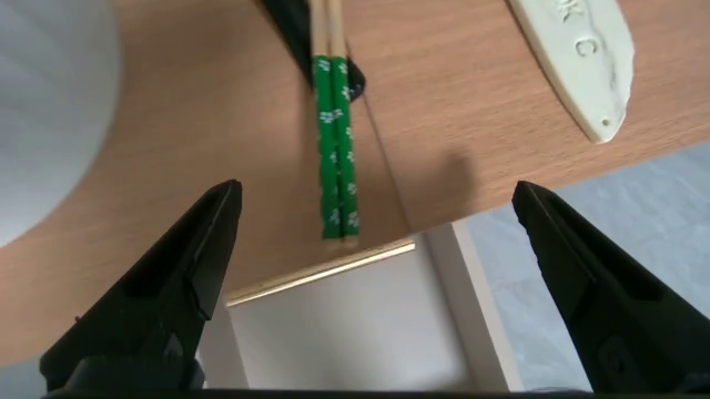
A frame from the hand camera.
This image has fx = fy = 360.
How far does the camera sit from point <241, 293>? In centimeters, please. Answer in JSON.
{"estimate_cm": 14.7}

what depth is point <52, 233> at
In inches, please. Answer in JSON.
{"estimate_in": 5.6}

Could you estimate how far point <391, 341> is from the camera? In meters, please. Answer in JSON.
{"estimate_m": 0.542}

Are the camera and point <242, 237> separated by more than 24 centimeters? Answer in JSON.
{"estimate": false}

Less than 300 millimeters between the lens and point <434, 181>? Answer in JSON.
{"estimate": true}

